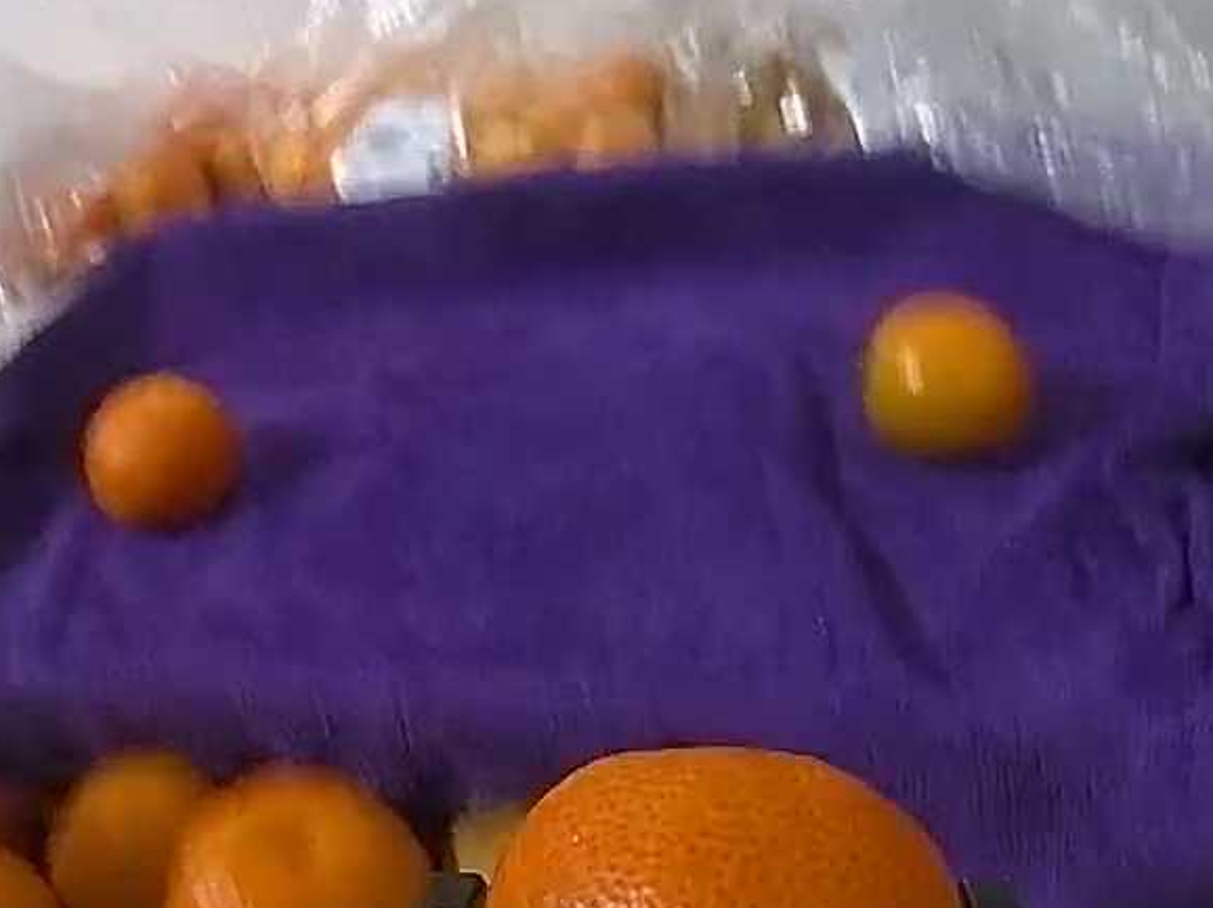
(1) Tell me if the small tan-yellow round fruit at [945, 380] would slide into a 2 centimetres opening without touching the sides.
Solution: no
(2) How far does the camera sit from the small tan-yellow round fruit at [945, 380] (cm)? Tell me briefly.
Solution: Around 25.4 centimetres.
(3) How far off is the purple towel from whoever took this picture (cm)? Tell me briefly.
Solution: Approximately 28.3 centimetres.
